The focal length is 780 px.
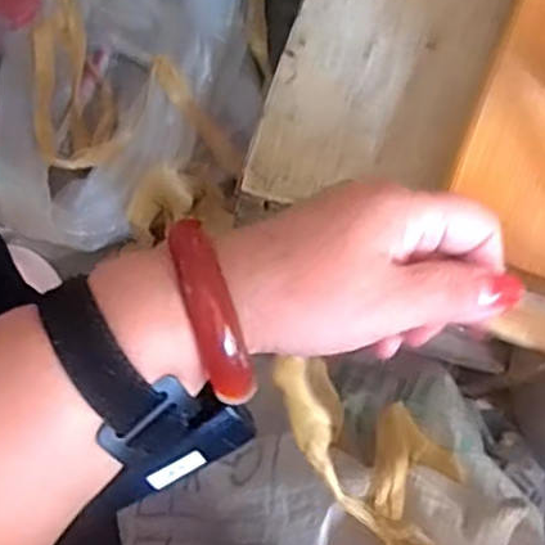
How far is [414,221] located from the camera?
0.933 ft

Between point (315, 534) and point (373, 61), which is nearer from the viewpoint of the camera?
point (373, 61)

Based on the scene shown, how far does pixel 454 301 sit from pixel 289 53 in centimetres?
18.6

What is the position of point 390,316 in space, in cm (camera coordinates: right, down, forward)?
(4.1, 1.5, 27.5)

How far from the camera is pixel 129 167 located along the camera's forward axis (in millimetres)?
813

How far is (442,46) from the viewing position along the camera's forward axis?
1.352 ft

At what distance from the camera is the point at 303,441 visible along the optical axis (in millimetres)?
478

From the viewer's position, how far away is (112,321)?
0.265 metres

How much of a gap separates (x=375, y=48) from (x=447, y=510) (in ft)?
1.034

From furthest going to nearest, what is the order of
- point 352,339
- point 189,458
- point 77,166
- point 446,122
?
point 77,166 > point 446,122 > point 189,458 > point 352,339

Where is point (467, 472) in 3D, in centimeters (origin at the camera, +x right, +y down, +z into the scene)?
(14.9, 15.4, 61.2)

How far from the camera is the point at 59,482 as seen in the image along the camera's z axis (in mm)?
276

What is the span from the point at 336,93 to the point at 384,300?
167 mm

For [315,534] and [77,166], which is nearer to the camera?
[315,534]

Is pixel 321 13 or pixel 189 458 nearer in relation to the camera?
pixel 189 458

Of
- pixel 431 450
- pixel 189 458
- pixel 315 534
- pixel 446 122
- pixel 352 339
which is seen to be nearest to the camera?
pixel 352 339

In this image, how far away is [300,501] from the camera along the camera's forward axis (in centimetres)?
53.8

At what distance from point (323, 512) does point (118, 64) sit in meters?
0.581

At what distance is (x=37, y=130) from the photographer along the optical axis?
31.84 inches

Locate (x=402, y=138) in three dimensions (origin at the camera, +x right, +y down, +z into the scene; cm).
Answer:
(6.5, -6.8, 39.8)

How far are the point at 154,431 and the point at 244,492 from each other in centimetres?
29.0

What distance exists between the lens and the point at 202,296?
270 mm

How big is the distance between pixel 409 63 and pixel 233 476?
0.324m
